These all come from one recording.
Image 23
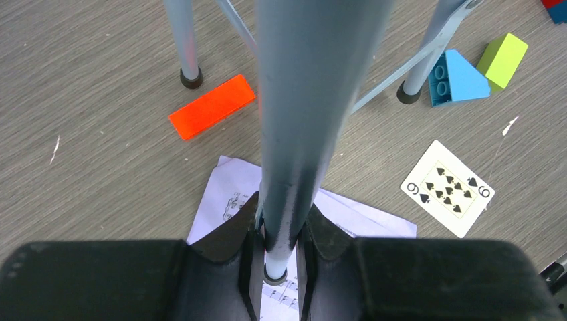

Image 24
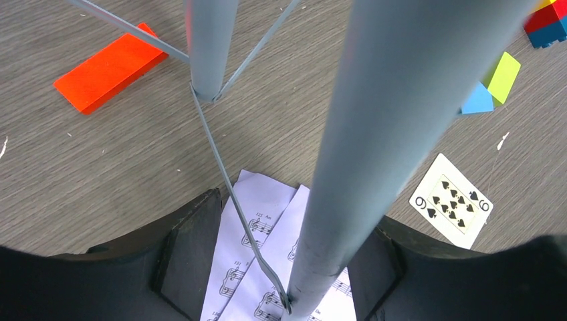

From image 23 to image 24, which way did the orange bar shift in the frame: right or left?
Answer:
Left
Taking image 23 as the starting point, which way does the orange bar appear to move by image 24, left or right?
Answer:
Left
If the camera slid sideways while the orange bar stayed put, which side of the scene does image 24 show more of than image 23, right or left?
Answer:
Right
